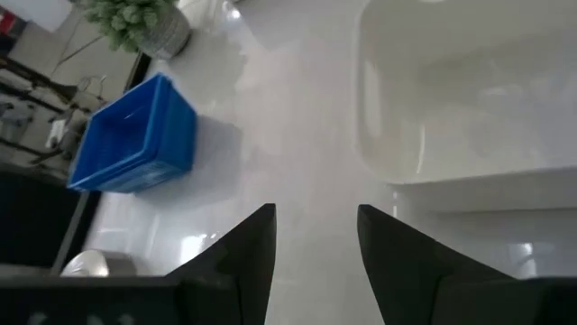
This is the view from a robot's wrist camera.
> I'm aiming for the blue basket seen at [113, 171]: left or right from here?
left
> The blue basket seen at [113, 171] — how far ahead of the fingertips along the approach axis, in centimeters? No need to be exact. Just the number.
20
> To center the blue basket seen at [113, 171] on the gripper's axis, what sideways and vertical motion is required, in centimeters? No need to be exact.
left 21; down 6
